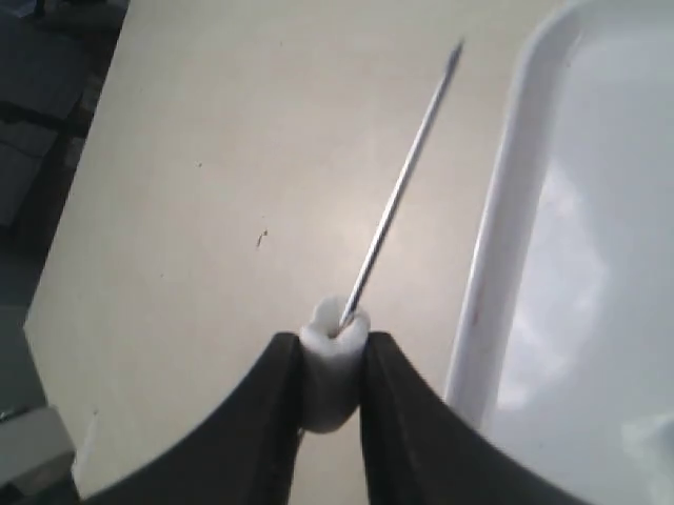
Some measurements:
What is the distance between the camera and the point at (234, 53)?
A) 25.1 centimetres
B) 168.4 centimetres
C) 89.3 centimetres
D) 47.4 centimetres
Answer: D
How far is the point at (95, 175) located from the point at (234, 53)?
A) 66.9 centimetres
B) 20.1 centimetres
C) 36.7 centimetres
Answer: C
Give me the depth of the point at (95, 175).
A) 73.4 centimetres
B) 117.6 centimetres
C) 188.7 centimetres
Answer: A
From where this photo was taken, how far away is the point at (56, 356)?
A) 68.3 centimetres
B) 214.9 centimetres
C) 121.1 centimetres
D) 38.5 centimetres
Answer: A
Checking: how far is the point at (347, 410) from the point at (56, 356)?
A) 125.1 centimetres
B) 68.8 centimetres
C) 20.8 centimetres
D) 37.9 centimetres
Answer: B
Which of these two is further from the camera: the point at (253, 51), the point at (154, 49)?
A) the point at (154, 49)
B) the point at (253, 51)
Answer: A
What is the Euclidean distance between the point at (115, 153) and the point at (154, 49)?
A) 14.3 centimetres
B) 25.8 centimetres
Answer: A
